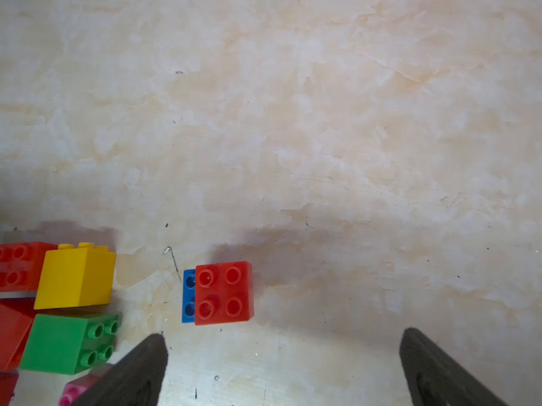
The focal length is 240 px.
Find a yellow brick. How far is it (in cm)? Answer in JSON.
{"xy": [74, 276], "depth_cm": 17.6}
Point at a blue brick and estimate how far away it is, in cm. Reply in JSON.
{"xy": [188, 296], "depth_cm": 16.2}
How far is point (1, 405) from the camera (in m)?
0.180
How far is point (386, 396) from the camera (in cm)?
17.5
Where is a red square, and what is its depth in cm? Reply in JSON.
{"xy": [223, 292], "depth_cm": 14.4}
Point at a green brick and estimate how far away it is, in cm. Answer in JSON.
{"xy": [68, 344], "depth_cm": 16.3}
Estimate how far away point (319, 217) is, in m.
0.213
